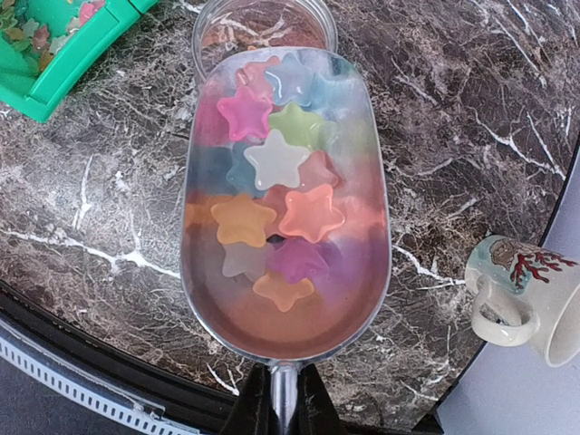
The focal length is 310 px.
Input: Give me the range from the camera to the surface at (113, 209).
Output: Roughly 246 mm from the viewpoint.
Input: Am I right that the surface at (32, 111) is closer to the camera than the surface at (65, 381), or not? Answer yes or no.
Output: yes
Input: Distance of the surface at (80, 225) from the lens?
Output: 246 mm.
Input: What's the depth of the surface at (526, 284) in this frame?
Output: Maybe 199 mm.
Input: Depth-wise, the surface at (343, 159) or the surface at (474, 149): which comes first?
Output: The surface at (343, 159) is closer.
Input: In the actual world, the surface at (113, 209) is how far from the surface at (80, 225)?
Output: Estimated: 41 mm.
